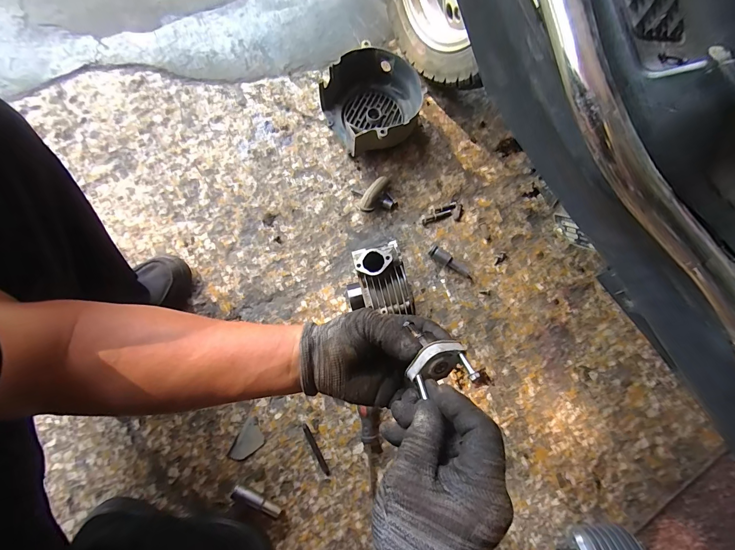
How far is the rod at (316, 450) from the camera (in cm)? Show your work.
Opposite edges: (303, 423), (328, 476)
Actual span ≈ 9.2 cm
Span in the image = √((328 − 303)² + (476 − 423)²) = 59 px
Focal length ≈ 330 px
Distance = focal length × actual span ÷ span in the image = 330 × 9.2 ÷ 59 = 51.5 cm
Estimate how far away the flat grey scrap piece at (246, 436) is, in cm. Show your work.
Opposite edges: (256, 417), (233, 460)
Actual span ≈ 7.5 cm
Span in the image = √((256 − 233)² + (460 − 417)²) = 49 px
Distance = focal length × actual span ÷ span in the image = 330 × 7.5 ÷ 49 = 50.5 cm
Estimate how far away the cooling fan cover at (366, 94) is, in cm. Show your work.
Opposite edges: (361, 47), (361, 154)
Actual span ≈ 19.6 cm
Span in the image = 154 − 47 = 107 px
Distance = focal length × actual span ÷ span in the image = 330 × 19.6 ÷ 107 = 60.4 cm
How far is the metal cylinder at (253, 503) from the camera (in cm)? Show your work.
Opposite edges: (232, 490), (281, 512)
Actual span ≈ 8.0 cm
Span in the image = √((281 − 232)² + (512 − 490)²) = 54 px
Distance = focal length × actual span ÷ span in the image = 330 × 8.0 ÷ 54 = 48.9 cm
